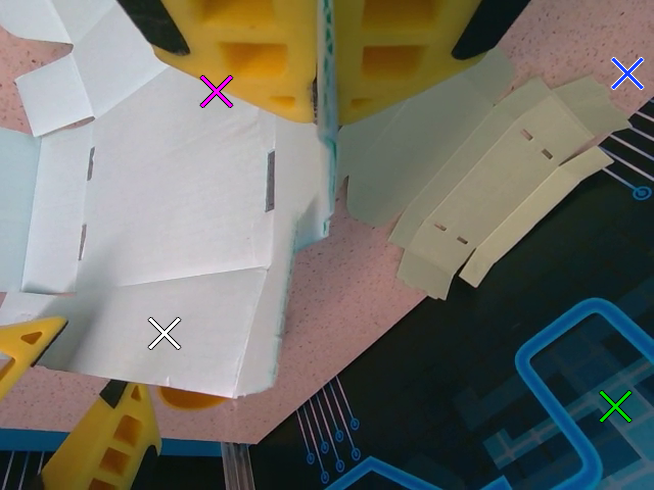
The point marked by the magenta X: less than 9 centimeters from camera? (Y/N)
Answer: N
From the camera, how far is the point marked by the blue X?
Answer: Its depth is about 44.4 centimeters.
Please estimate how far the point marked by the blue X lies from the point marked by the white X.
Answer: Somewhere around 55.0 centimeters.
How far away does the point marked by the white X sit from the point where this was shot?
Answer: It's roughly 13.7 centimeters from the lens.
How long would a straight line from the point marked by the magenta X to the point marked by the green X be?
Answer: Roughly 48.5 centimeters in a straight line.
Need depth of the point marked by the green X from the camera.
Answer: Estimated at 41.0 centimeters.
